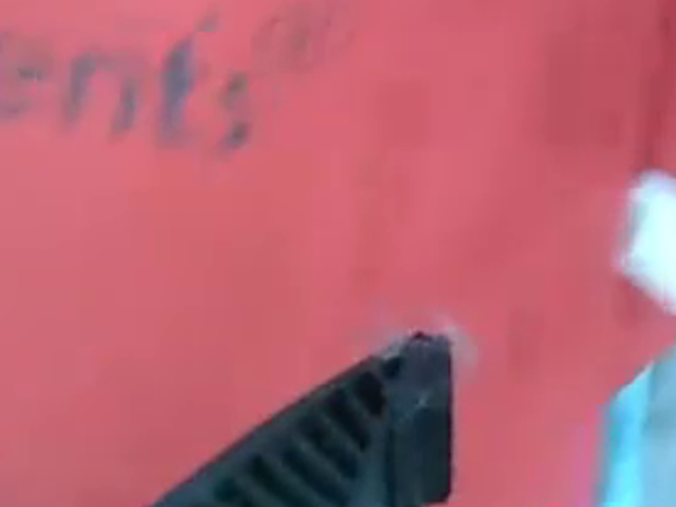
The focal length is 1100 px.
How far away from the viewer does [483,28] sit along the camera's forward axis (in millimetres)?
190

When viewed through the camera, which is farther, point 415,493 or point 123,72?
point 123,72

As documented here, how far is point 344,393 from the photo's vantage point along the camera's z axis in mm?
121

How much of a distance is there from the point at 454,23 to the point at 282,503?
10.9cm

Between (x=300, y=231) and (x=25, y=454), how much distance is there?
0.058 metres

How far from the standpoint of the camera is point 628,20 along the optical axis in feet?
0.620

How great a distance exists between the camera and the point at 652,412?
0.763ft

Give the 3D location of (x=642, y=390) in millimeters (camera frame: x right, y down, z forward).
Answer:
(64, 30, 229)

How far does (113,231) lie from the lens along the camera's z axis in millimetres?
197

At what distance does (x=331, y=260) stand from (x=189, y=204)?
0.085ft

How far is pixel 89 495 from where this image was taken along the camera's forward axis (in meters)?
0.202

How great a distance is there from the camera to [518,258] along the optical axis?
7.68 inches

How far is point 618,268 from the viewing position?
0.194m

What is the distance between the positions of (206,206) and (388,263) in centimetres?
3.3

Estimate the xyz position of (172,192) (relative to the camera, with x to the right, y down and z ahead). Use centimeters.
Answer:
(-2.8, -1.1, 19.7)

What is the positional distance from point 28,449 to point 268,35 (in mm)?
81

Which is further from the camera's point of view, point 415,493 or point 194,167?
point 194,167

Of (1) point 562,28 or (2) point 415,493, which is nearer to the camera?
(2) point 415,493

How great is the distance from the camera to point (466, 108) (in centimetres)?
19.3

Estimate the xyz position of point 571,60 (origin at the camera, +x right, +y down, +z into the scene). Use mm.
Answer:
(41, -34, 190)

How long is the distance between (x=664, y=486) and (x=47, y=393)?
12.7 cm
